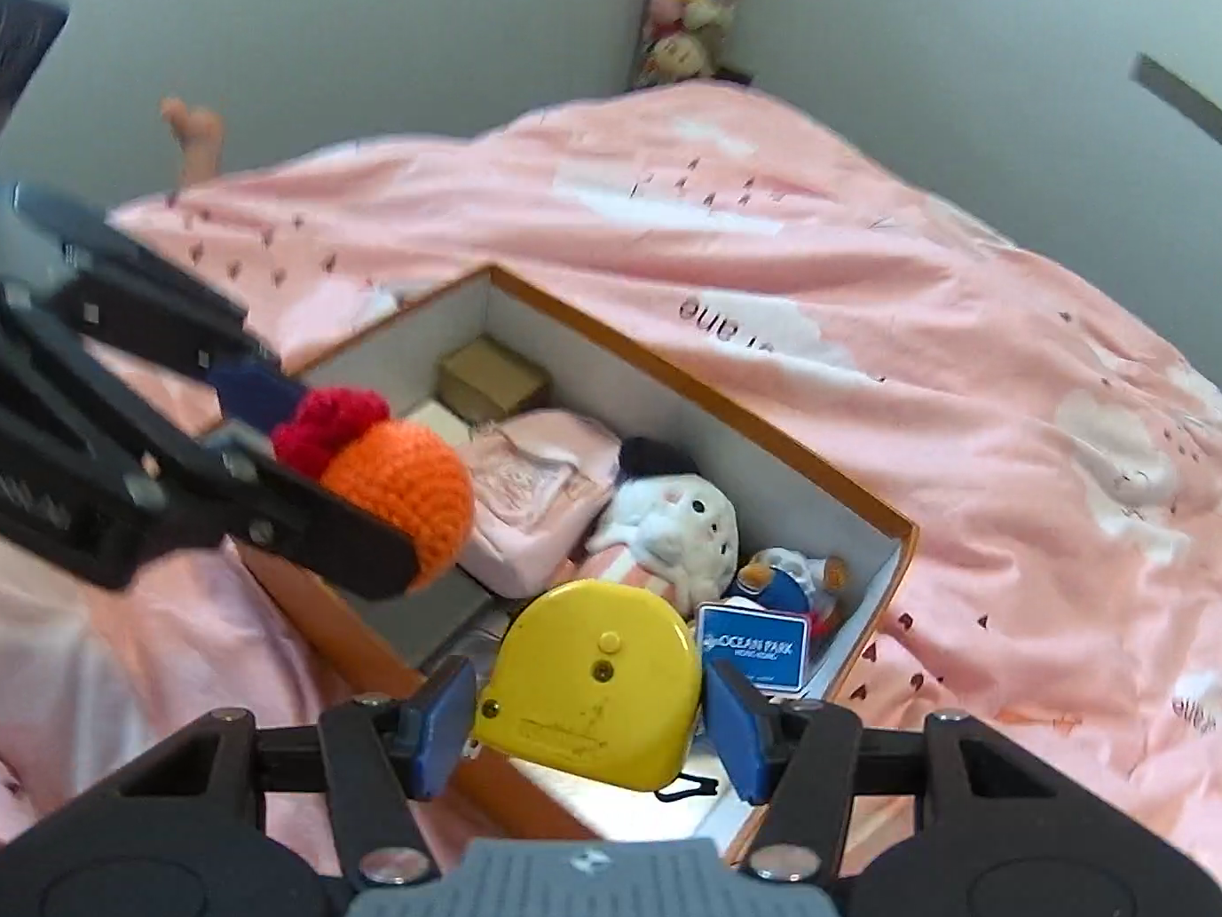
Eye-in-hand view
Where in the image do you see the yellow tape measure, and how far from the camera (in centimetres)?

(593, 684), 13 cm

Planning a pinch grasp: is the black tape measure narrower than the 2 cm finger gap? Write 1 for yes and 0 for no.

I can't find the black tape measure in this picture.

